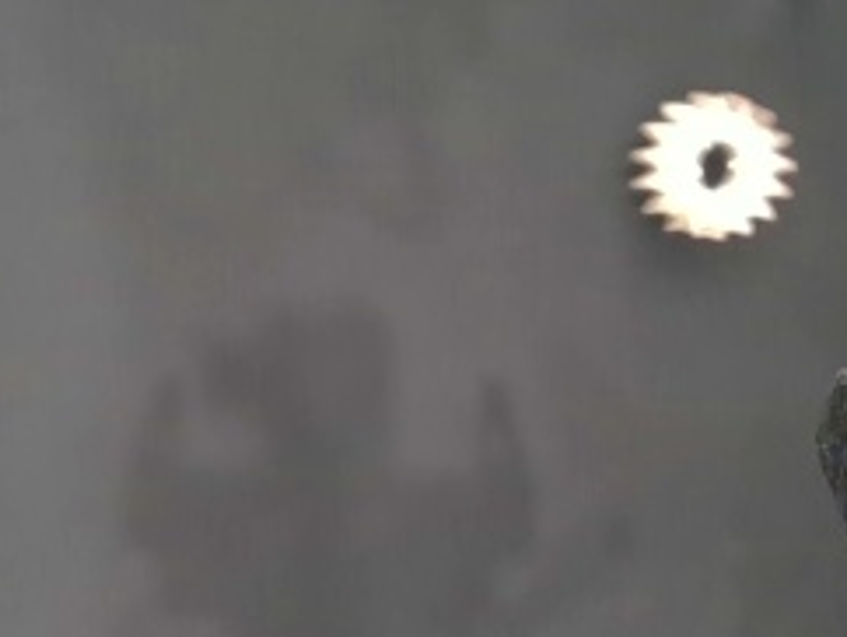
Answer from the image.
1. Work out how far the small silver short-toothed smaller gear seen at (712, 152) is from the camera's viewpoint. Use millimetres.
341 mm.
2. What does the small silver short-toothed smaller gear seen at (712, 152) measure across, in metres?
0.044 m.
